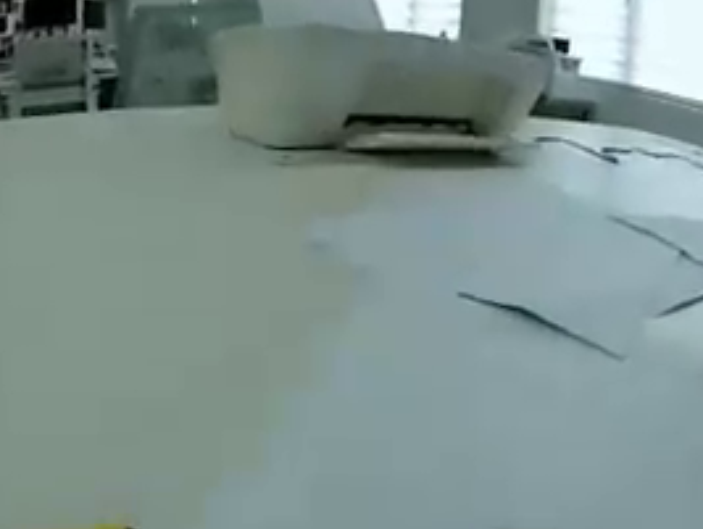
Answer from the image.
**How far into the scene is the surface at (25, 96), counting from the camera in cm?**
250.2 cm

**How far is it from the surface at (622, 6) over to the surface at (25, 96) in cm?**
316.3 cm

**Along the camera's viewing axis, how much farther is the surface at (277, 348) than the surface at (543, 438) in cm?**
4.1 cm

**Guess how far the surface at (622, 6) is from the lens. Answer in cm.**
237.7 cm

